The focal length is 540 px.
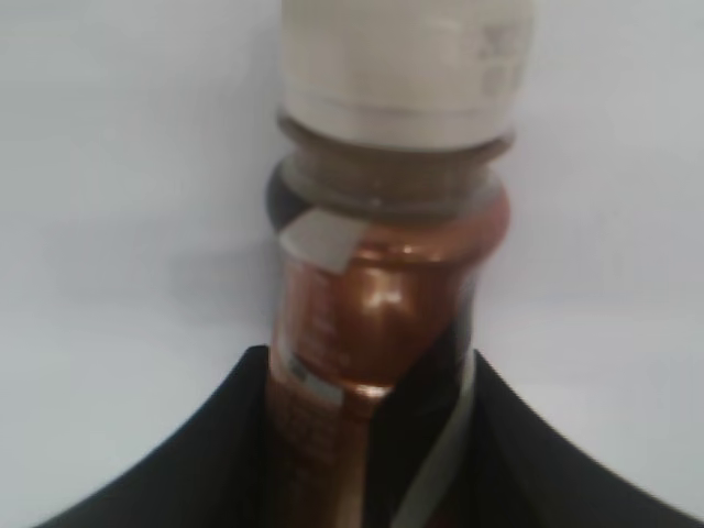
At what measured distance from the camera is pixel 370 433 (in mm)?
87

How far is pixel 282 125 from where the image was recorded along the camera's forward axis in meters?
0.109

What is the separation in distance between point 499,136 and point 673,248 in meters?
0.050

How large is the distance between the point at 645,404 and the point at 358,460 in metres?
0.101

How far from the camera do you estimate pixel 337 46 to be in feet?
0.322

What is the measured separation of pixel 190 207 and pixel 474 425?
74 mm

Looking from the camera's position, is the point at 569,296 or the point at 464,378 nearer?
the point at 464,378

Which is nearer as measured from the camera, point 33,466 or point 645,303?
point 645,303

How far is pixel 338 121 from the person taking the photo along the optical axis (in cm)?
10.2

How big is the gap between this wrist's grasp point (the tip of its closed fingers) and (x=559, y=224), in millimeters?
57

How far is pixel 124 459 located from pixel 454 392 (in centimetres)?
12.2

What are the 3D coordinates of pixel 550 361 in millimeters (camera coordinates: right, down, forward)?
(52, 30, 142)

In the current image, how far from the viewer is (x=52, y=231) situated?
125mm

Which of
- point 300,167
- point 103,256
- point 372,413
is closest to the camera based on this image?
point 372,413

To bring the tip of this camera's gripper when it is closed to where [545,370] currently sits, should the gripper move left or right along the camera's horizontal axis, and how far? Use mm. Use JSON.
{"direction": "right", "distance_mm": 49}

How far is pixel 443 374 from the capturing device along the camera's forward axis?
9.1 cm

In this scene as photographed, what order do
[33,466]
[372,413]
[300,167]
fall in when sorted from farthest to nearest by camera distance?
[33,466], [300,167], [372,413]

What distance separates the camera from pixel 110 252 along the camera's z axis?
0.128 metres

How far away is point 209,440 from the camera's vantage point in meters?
0.082

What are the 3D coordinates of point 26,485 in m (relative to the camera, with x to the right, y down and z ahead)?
(-0.106, 0.078, 0.177)

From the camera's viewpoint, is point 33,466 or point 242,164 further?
point 33,466

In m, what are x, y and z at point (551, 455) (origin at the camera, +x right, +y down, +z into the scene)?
(0.028, 0.030, 0.077)

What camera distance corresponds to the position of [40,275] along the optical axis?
0.132 m

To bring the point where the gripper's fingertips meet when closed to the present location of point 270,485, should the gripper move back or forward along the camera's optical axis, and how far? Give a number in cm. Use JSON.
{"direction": "back", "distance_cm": 2.1}

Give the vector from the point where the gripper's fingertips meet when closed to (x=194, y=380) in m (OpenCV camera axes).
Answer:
(-0.046, 0.005, 0.029)

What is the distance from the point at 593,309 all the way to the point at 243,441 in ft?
0.299

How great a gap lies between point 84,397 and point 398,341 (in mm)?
110
